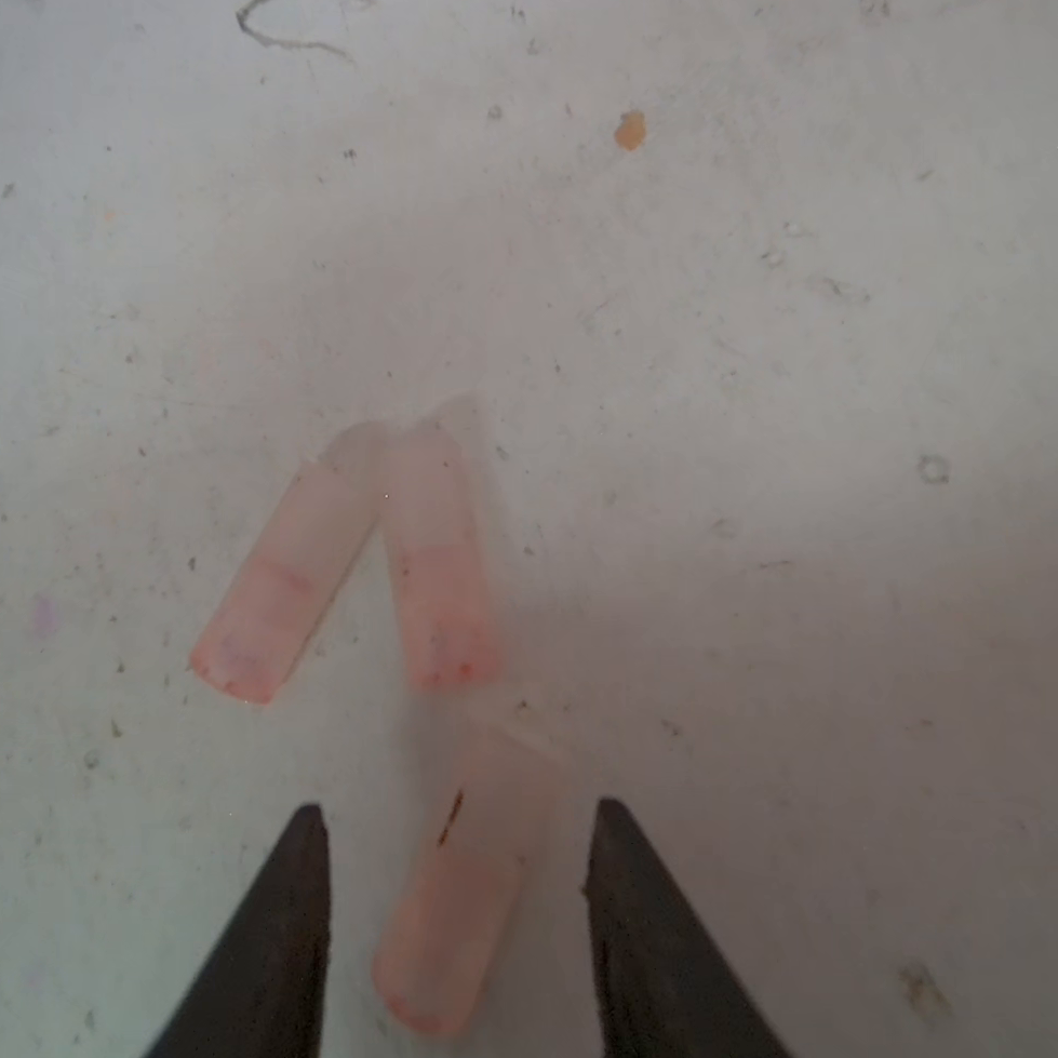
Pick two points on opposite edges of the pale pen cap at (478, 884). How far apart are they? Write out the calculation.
Real size: about 1.7 cm
Edge pixels: (416, 859), (518, 901)
Apparent size = sqrt((518 - 416)^2 + (901 - 859)^2) = 110 px
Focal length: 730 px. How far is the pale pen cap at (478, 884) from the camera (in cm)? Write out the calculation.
Distance = focal length * real size / apparent size = 730 * 1.7 / 110 = 11.3 cm
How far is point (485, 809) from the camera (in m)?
0.12
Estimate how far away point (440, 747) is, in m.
0.12
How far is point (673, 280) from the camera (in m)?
0.13
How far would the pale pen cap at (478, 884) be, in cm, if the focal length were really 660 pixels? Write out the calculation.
Distance = focal length * real size / apparent size = 660 * 1.7 / 110 = 10.2 cm
